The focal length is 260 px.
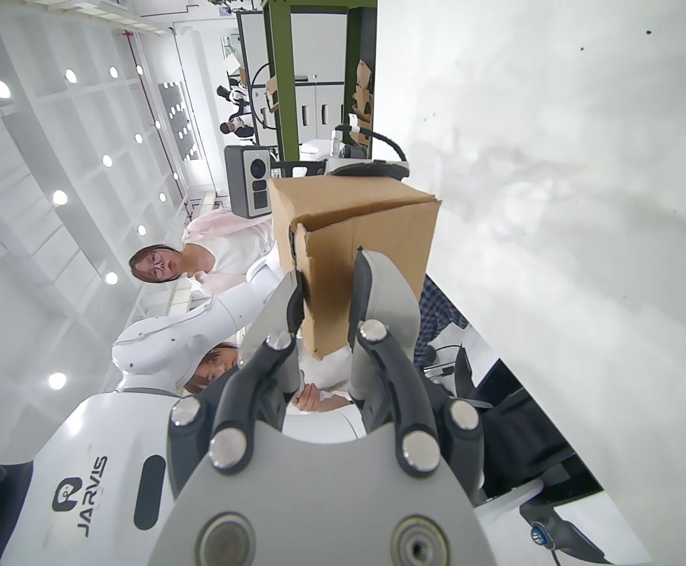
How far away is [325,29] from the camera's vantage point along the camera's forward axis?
1.130 metres

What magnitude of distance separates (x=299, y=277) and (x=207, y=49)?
729.7 centimetres

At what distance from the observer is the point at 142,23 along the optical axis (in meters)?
4.435

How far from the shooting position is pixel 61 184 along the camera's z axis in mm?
3481

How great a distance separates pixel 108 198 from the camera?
421.6cm

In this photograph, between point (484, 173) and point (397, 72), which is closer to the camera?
point (484, 173)

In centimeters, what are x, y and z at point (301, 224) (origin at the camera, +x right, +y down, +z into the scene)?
(-1.6, -2.3, 12.1)

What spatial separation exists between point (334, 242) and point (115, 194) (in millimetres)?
5984

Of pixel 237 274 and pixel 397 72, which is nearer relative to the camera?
pixel 397 72

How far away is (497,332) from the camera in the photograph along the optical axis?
0.337 meters

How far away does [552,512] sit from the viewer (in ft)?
1.683

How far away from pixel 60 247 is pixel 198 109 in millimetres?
4199

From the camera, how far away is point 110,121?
14.569ft

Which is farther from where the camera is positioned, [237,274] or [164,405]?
[237,274]

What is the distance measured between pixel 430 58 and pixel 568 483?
90.3cm

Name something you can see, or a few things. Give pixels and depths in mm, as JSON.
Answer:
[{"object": "carton", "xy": [364, 236], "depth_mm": 133}]

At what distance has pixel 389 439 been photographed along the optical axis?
60 millimetres

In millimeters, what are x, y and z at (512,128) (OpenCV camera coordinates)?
(186, -151, 251)
